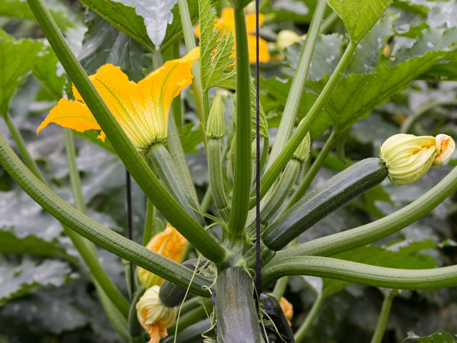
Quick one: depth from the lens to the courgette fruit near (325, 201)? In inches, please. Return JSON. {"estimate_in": 25.8}
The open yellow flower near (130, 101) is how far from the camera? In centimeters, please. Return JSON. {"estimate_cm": 66.8}
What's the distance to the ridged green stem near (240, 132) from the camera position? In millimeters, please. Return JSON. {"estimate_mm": 579}
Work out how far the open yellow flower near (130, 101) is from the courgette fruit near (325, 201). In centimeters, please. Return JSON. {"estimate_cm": 22.1}
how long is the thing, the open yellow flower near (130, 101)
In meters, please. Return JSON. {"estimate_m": 0.162}
